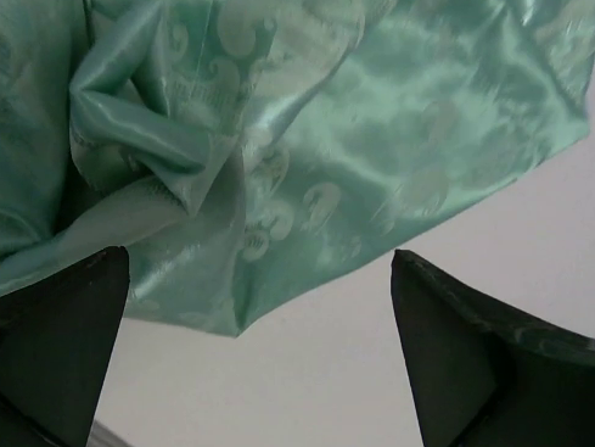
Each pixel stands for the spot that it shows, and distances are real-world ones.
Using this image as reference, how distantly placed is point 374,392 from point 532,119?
0.22 meters

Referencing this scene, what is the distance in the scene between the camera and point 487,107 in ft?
0.88

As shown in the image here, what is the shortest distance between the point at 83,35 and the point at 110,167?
5.3cm

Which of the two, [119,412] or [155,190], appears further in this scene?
[119,412]

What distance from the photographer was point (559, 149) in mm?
296

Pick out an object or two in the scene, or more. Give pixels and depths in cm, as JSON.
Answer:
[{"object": "cloth", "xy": [297, 91], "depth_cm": 23.0}]

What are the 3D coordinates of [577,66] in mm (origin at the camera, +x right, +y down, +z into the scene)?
(164, -92, 282)

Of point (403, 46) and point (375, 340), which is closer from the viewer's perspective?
point (403, 46)

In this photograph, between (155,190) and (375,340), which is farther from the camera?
(375,340)

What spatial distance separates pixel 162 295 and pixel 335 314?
13.0 centimetres

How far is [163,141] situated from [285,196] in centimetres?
11.5

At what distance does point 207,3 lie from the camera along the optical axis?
0.19 m

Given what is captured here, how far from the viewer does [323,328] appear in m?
0.32

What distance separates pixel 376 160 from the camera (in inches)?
10.51

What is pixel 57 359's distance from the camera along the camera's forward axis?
10.1cm

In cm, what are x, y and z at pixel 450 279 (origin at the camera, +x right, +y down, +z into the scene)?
(3.6, 1.3, 11.6)

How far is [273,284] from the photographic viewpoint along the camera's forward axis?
0.29 meters

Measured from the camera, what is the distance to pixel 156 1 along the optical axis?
6.33 inches
